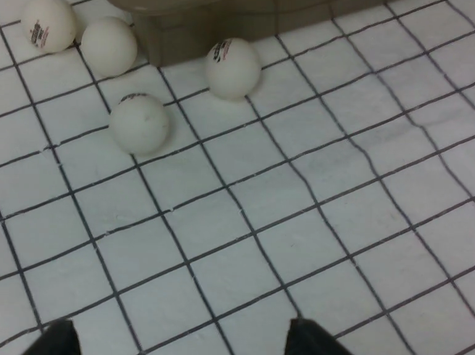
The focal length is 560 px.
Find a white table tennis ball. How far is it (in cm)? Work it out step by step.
Location: (231, 58)
Endpoints: (233, 38), (233, 99)
Span in pixels = 99 − 38 = 61 px
Real span ≈ 4.1 cm
Distance from the camera = focal length × real span ÷ span in pixels = 560 × 4.1 ÷ 61 = 37.6 cm
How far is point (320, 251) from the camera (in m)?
0.356
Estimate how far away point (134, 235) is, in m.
0.359
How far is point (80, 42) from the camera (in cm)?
43.0
